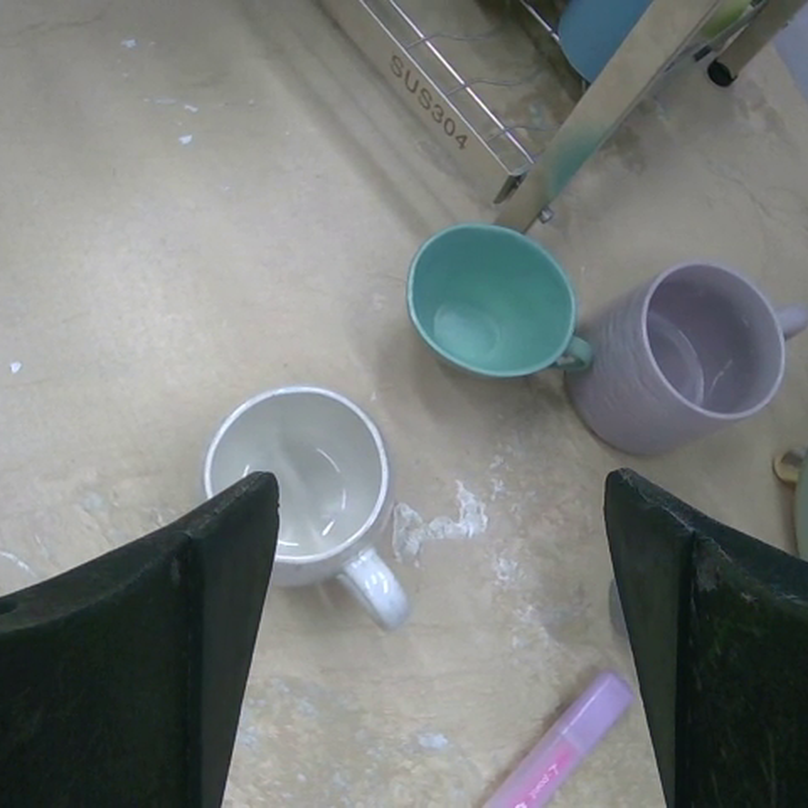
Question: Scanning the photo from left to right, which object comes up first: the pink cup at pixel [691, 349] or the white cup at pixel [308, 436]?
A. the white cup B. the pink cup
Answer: A.

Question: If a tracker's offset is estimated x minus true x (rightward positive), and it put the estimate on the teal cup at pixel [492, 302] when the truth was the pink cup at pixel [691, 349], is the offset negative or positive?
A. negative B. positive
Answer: A.

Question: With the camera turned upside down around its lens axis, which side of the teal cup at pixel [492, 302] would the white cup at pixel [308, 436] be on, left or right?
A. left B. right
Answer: B.

